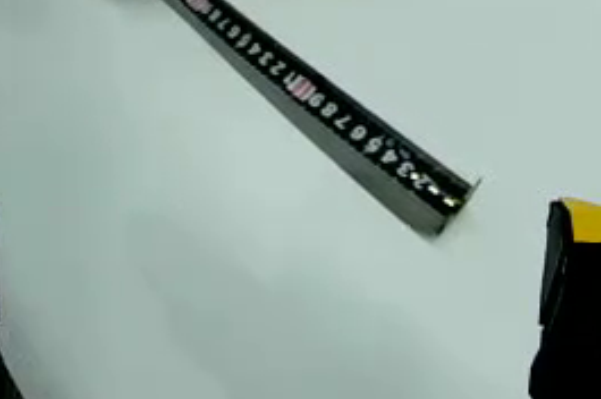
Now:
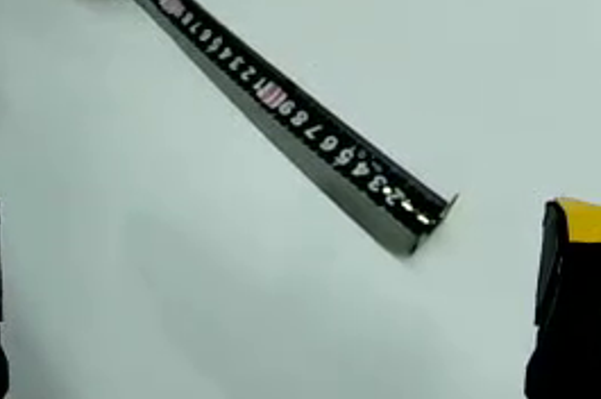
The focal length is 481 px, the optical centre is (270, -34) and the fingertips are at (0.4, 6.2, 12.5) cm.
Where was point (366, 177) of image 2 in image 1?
[394, 164]
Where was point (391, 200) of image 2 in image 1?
[418, 184]
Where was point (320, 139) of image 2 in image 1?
[350, 129]
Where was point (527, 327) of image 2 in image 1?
[532, 326]
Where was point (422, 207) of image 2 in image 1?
[448, 190]
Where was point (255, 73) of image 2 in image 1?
[284, 68]
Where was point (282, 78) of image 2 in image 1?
[311, 71]
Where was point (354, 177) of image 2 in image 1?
[384, 164]
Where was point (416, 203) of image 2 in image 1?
[442, 187]
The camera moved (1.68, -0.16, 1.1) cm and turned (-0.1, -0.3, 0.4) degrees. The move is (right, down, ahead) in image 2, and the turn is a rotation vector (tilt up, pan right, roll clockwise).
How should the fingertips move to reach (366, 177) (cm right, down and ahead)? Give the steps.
Match in image 1: (394, 164)
Lens distortion: too large to triangulate
Estimated depth ≈ 18.8 cm
Right of the camera ≈ 4.1 cm
Down from the camera ≈ 9.0 cm
Offset = (right, down, depth) − fingertips = (4.1, 9.0, 18.8) − (0.4, 6.2, 12.5) = (3.7, 2.8, 6.3) cm
Between the fingers? no
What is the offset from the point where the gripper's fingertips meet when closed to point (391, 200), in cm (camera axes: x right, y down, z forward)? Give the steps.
Match in image 1: (418, 184)
Lens distortion: too large to triangulate
Estimated depth ≈ 17.7 cm
Right of the camera ≈ 5.0 cm
Down from the camera ≈ 9.6 cm
Offset = (right, down, depth) − fingertips = (5.0, 9.6, 17.7) − (0.4, 6.2, 12.5) = (4.6, 3.4, 5.2) cm
Between the fingers? no
